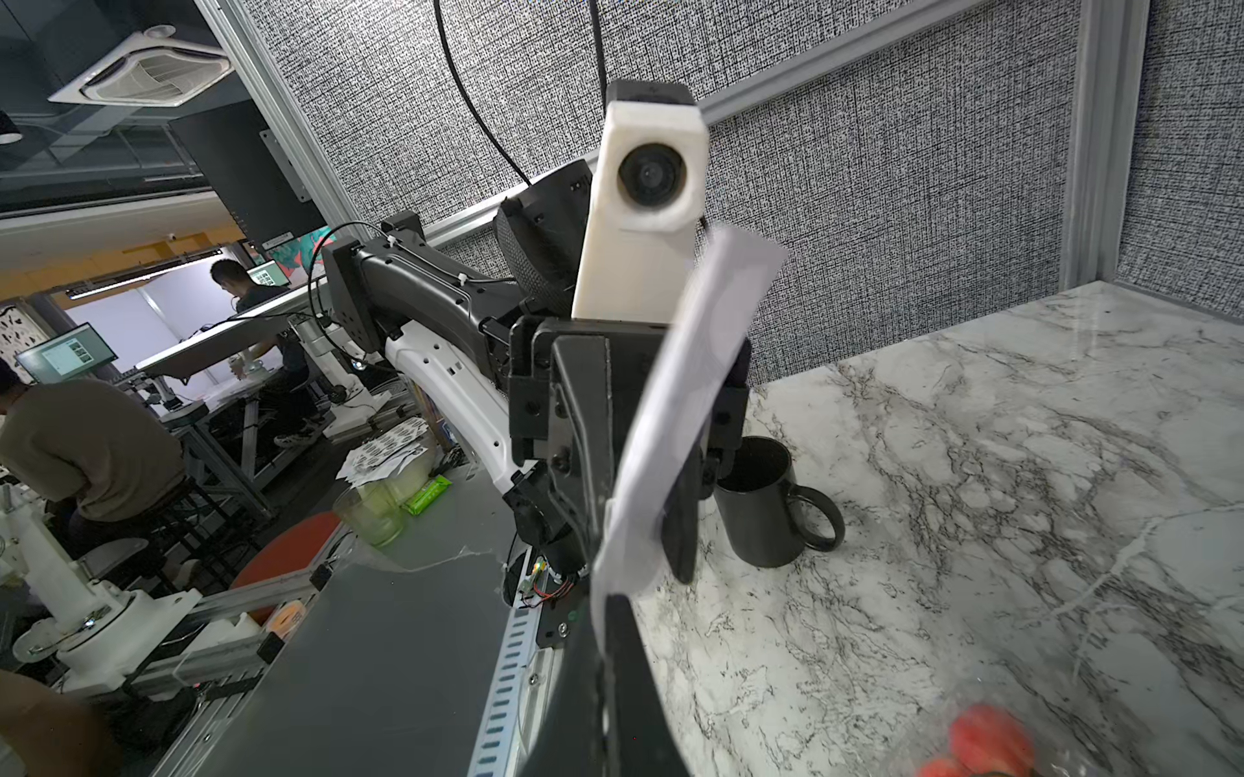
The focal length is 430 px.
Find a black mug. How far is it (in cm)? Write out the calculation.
Location: (766, 462)
Edge pixels: (731, 544), (798, 485)
Apparent span = √((798 - 731)² + (544 - 485)²) = 89 px
True span ≈ 9.5 cm
Distance = focal length · true span / apparent span = 430 · 9.5 / 89 = 45.9 cm
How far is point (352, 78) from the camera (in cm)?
64.0
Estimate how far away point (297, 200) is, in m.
0.824
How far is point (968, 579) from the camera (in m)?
0.375
